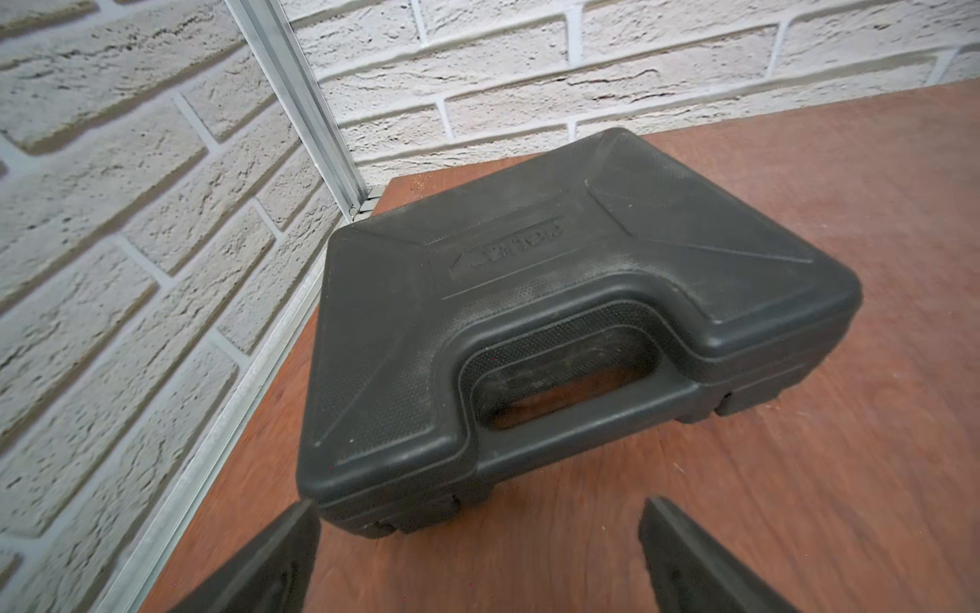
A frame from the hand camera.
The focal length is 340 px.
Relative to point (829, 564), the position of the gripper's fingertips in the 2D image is higher.
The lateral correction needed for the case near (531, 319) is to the right.
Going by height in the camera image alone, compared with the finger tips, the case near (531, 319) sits higher.
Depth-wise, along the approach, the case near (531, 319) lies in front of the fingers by 0.079 m.
